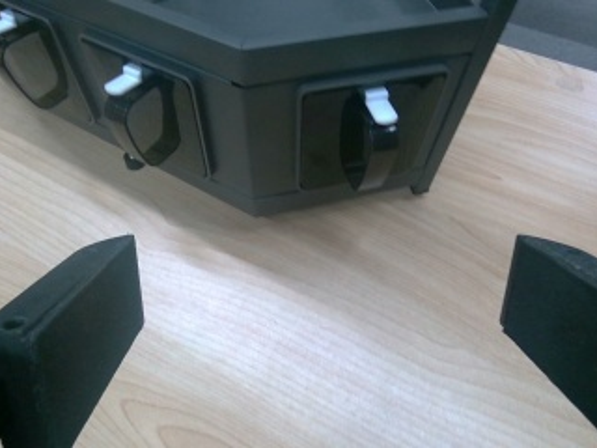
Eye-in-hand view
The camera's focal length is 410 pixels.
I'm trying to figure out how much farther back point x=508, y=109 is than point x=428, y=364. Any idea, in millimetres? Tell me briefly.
Point x=508, y=109 is 121 mm farther back.
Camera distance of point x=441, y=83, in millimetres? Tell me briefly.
Depth: 215 mm.
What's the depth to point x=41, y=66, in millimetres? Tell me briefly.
Approximately 263 mm.
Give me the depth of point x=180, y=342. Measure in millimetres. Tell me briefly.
Its depth is about 251 mm.
